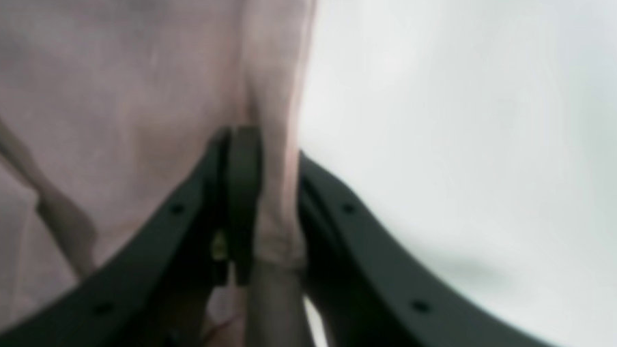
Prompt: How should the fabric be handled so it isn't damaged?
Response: Grip it gently, without tugging

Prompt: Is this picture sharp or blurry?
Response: It is blurry, with soft edges throughout.

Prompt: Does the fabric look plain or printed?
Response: Plain, with some folds

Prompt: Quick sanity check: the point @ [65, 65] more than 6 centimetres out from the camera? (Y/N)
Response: Y

